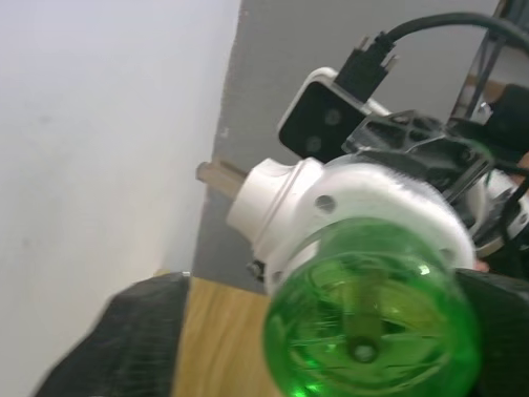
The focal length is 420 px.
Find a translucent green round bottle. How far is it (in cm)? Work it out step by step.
Location: (373, 338)
Endpoints: (280, 286), (474, 379)
Apparent size = √((474 - 280)² + (379 - 286)²) = 215 px
Actual size ≈ 4.5 cm
Depth = focal length × actual size / apparent size = 420 × 4.5 / 215 = 8.8 cm
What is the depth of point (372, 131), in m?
0.199
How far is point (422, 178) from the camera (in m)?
0.134
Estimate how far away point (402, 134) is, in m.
0.176
